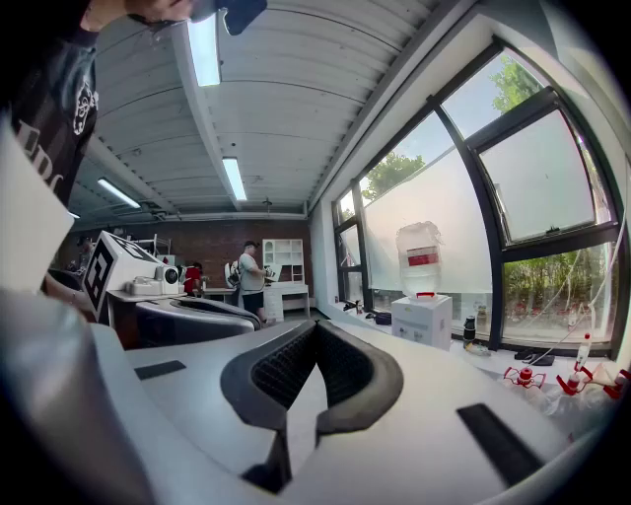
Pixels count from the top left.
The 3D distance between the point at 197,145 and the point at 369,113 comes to 7.7 ft.
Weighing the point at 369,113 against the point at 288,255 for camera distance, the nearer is the point at 369,113.
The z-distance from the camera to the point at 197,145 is 5.1 ft.
